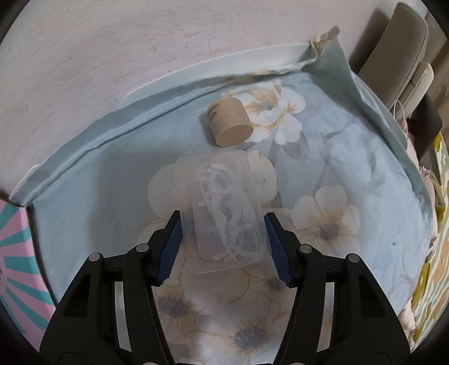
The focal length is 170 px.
How wide is the small tan jar near (230, 123) from the gripper's point of view?
35 millimeters
In the actual world, the small tan jar near (230, 123) is how far from the flowered blue cloth near (365, 180)?
158 millimeters
